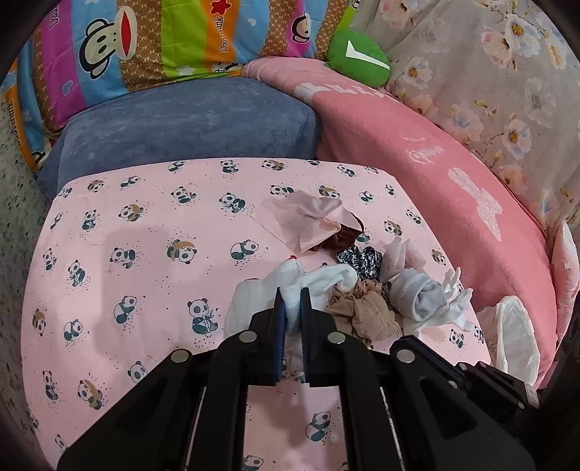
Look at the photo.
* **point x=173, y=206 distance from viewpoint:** 24.9 cm
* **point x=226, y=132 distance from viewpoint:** 43.2 cm
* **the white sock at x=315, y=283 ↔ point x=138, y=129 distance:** 45.1 cm
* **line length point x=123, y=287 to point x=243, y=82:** 73.9 cm
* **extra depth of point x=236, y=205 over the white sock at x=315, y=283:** 14.0 cm
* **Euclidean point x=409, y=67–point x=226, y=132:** 96.8 cm
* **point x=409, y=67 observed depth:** 73.4 cm
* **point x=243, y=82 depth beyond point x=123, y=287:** 44.8 cm
